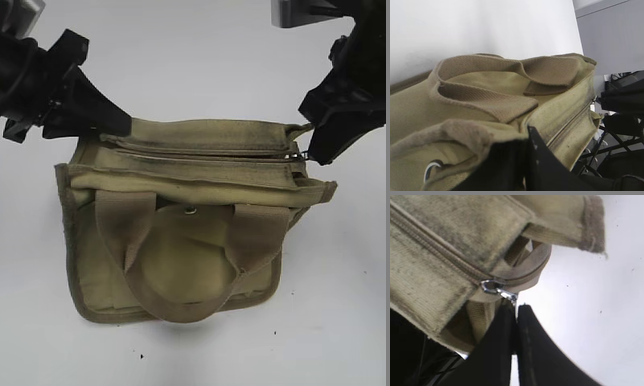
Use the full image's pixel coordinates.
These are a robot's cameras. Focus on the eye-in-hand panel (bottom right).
estimated 3D distance, the spot at (x=618, y=308) to the spot at (x=609, y=364)	0.070 m
the spot at (x=493, y=341) to the spot at (x=520, y=315) straight line	0.021 m
the spot at (x=634, y=360) depth estimate	0.304 m
larger camera distance the spot at (x=569, y=251) or the spot at (x=493, y=341)	the spot at (x=569, y=251)
the spot at (x=506, y=348) depth	0.086 m
closest between the spot at (x=520, y=315) and the spot at (x=618, y=308)	the spot at (x=520, y=315)
measured distance the spot at (x=506, y=348) to the spot at (x=569, y=251)	0.216 m
the spot at (x=609, y=364) distance from lens	0.310 m
